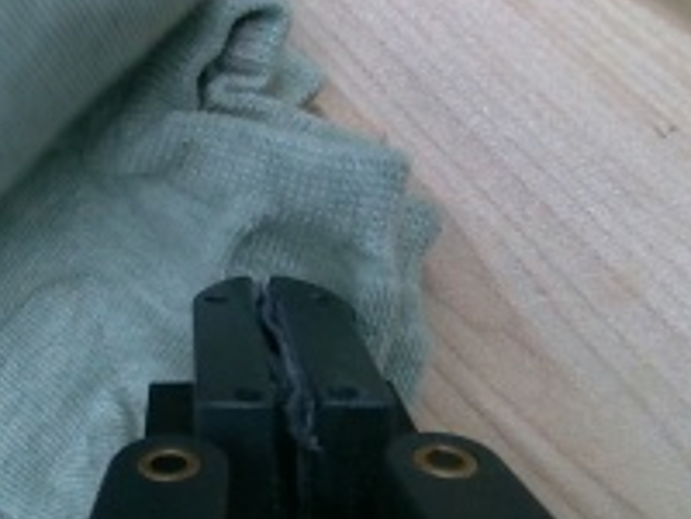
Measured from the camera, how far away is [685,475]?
0.107 meters

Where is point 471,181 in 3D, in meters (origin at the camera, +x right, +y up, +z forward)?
(0.018, 0.012, 0.121)

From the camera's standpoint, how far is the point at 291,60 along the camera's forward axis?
0.414ft

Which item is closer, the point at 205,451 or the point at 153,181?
the point at 205,451

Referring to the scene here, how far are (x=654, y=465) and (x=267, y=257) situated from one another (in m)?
0.058

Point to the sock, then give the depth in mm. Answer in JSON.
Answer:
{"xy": [157, 271], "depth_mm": 102}

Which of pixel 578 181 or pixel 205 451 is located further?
pixel 578 181

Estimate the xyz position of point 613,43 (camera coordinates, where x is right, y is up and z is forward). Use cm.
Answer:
(4.0, 3.3, 12.7)

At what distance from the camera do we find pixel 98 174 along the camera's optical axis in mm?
108

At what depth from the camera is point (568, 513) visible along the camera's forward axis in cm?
10.6

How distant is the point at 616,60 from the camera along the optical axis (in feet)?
0.412

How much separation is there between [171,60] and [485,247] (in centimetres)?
5.4

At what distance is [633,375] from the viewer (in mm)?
111

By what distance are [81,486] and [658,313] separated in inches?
3.27

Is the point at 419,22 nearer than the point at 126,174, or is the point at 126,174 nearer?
the point at 126,174

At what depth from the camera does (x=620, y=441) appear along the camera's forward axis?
10.8 centimetres

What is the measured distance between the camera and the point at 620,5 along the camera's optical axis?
0.129 m

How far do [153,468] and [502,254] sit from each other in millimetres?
72
